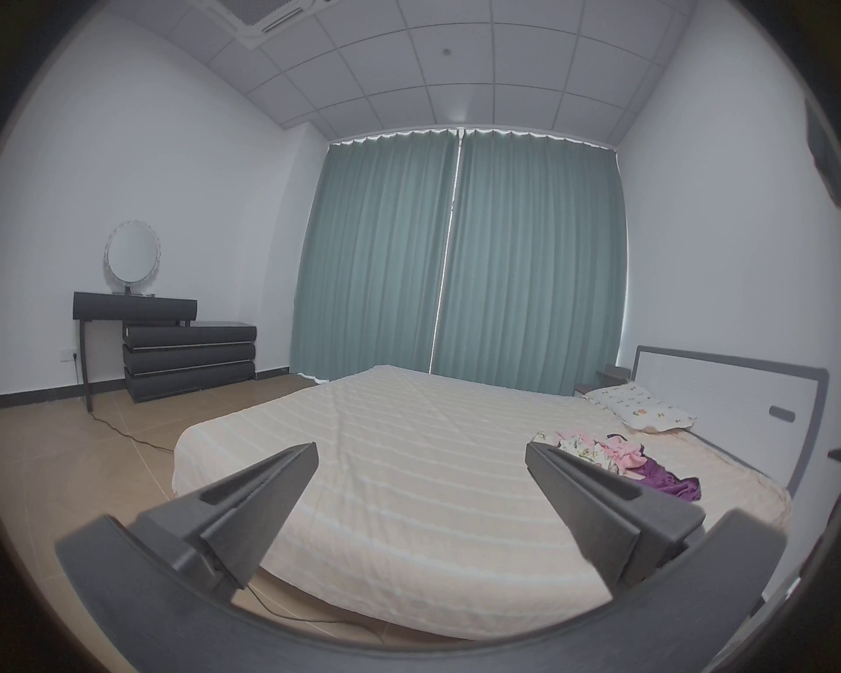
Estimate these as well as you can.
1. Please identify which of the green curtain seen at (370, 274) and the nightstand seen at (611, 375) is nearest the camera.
nightstand
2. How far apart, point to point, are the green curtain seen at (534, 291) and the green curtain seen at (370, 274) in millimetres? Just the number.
1511
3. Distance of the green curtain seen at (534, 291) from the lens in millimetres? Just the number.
1810
